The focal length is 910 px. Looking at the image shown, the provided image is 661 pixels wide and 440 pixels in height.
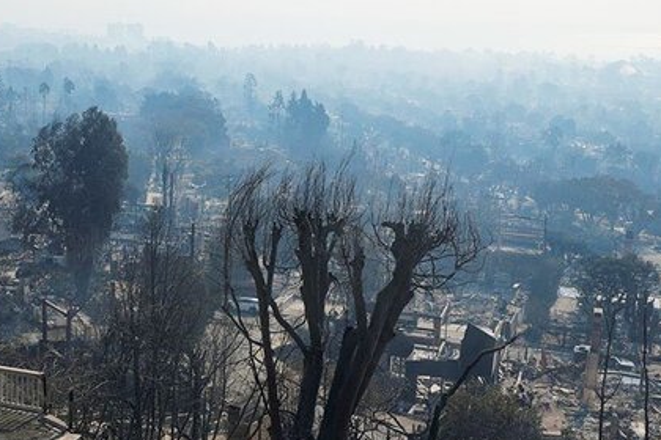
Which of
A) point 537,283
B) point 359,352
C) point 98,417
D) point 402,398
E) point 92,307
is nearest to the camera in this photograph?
point 359,352

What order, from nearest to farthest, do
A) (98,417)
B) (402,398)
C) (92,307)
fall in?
(98,417) < (402,398) < (92,307)

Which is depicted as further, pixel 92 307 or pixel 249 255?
pixel 92 307

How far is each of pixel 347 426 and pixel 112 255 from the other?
37577mm

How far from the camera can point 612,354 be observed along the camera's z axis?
46640 mm

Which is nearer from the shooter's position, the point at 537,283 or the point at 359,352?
the point at 359,352

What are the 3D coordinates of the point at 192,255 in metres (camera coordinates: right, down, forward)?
(-5.99, 1.54, 38.73)

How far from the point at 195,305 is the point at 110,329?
21.5 ft

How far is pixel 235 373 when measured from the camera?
38.3m

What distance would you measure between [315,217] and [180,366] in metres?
13.4

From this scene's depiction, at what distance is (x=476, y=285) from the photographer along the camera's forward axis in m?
66.2

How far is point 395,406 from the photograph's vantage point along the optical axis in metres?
33.9

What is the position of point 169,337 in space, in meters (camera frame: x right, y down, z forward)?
(-4.80, 3.49, 26.49)

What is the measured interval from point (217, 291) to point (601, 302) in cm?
2102

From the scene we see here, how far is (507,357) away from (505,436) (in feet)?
62.6

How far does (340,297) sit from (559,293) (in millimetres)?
19836

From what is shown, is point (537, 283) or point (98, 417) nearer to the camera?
point (98, 417)

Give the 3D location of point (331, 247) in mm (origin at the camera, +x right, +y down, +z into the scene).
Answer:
(-14, 516, 16875)

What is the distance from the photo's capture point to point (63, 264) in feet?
150

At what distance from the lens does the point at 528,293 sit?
6185 centimetres

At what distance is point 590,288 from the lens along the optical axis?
51.5 m

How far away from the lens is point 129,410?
27.1 meters

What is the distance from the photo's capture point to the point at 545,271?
62.3 meters
